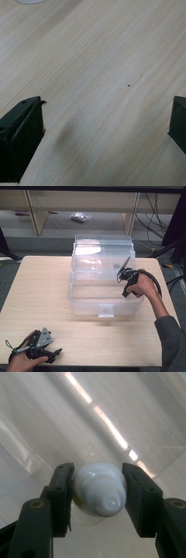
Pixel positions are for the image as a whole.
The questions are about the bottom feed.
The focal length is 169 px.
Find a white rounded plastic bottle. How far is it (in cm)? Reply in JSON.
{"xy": [99, 490], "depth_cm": 7.9}
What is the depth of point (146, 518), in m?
0.08
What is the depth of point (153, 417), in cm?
18.4
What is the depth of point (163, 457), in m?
0.19
